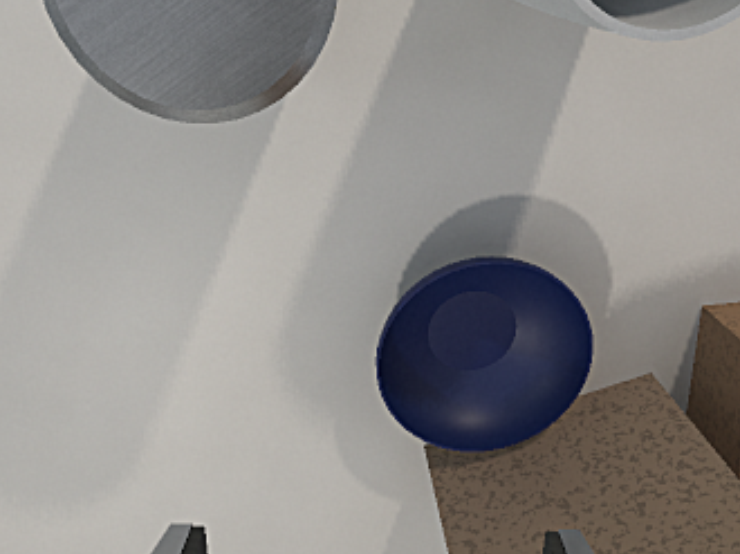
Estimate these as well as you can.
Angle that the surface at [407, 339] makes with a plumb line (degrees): 56 degrees
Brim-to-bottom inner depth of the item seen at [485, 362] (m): 0.03 meters
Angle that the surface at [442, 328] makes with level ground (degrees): 1 degree
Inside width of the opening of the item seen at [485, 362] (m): 0.09 meters
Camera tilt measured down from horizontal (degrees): 66 degrees
